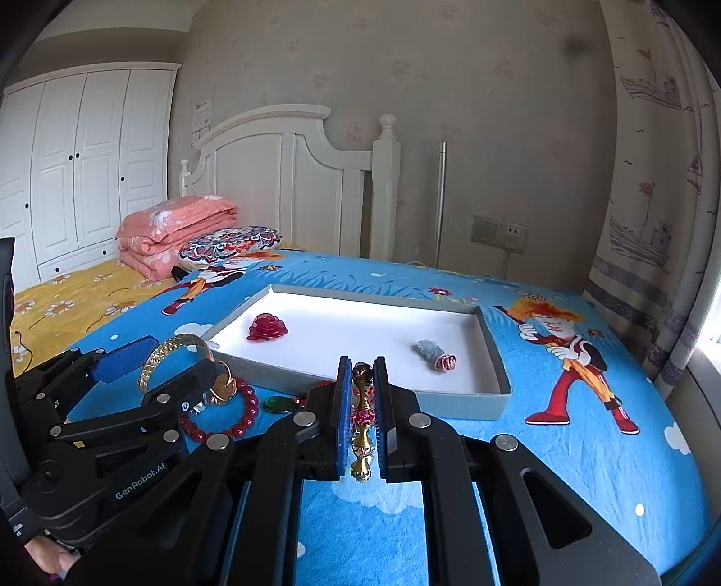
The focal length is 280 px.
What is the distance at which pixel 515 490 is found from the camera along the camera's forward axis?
0.141 ft

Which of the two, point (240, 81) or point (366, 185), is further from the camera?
point (240, 81)

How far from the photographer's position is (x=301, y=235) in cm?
111.5

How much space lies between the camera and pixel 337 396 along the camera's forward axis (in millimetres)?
87

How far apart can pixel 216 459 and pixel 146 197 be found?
2.434 metres

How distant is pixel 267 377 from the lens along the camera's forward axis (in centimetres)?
22.9

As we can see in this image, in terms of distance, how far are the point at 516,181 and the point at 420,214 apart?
34.5 cm

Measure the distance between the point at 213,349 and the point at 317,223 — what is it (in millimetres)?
894

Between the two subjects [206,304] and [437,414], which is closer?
[437,414]

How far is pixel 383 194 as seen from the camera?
86.5 cm

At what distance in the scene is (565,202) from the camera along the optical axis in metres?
0.639

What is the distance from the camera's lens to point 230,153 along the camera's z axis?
118.7 centimetres

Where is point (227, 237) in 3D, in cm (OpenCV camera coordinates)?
(-49.6, -22.3, 92.1)

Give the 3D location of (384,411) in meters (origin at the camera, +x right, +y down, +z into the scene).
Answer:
(0.006, 0.033, 0.077)

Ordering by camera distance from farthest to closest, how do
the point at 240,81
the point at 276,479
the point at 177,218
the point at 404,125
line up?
1. the point at 240,81
2. the point at 177,218
3. the point at 404,125
4. the point at 276,479

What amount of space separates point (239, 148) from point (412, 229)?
966mm

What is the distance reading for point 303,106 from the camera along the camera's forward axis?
87.9cm
